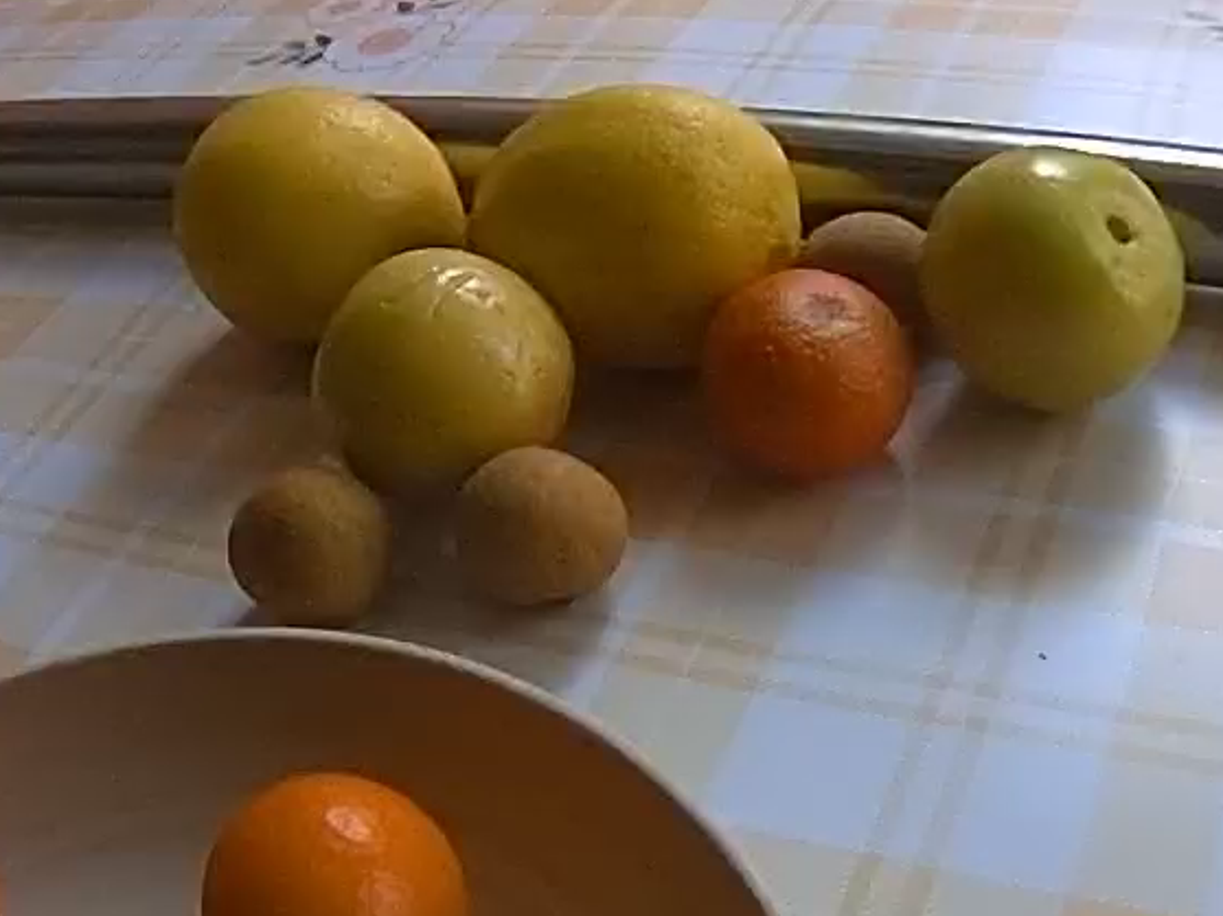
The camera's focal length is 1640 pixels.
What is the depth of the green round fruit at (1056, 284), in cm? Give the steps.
Physical size ≈ 4.6 cm
Endpoints: (994, 159), (1110, 392)
Size in pixels = √((1110 - 994)² + (392 - 159)²) = 260 px
Distance = focal length · physical size / size in pixels = 1640 · 4.6 / 260 = 29.0 cm
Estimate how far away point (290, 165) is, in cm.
31.3
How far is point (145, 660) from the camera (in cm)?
24.3
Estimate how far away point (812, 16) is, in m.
0.438
